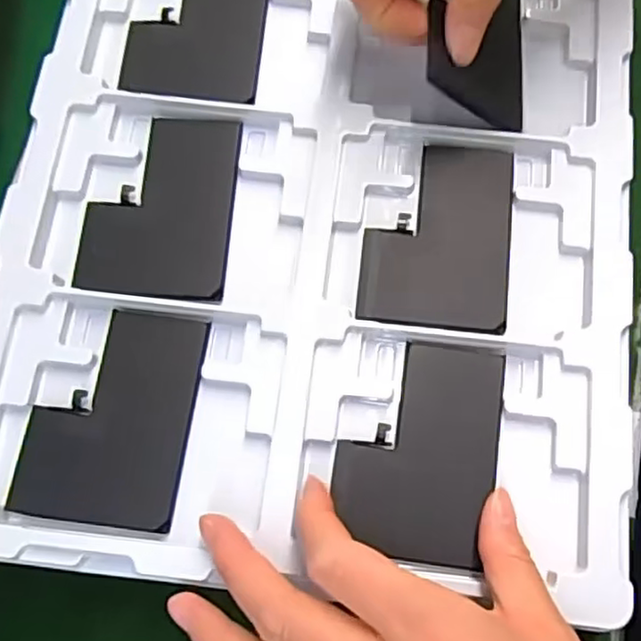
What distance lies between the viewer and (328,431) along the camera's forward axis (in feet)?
0.939

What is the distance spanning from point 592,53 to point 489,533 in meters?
0.237

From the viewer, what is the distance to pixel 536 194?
0.314 metres

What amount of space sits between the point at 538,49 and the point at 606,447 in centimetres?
20.3

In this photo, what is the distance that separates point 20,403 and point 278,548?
0.125 m

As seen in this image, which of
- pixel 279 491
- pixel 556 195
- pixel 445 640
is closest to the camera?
pixel 445 640

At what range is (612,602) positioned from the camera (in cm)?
25.3

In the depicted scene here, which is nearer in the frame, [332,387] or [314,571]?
[314,571]

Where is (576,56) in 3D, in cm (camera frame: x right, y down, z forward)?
(12.7, -13.1, 33.4)

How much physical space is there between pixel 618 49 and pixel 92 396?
0.297m

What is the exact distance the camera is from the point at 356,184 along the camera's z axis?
317 millimetres

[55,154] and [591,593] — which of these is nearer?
[591,593]

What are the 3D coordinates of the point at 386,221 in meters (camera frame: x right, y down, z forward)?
(0.031, -0.045, 0.314)

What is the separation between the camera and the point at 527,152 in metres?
0.322

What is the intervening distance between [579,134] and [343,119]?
0.363ft

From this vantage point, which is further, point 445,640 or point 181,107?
point 181,107

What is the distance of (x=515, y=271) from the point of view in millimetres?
308

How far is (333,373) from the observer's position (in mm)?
292

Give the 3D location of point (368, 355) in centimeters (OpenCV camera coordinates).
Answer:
(2.1, 1.5, 29.6)

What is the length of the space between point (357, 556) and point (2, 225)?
21.1cm

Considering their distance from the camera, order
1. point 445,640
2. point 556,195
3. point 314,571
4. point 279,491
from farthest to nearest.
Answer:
point 556,195 → point 279,491 → point 314,571 → point 445,640

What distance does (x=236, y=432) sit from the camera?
29.0 centimetres

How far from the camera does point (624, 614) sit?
9.90 inches
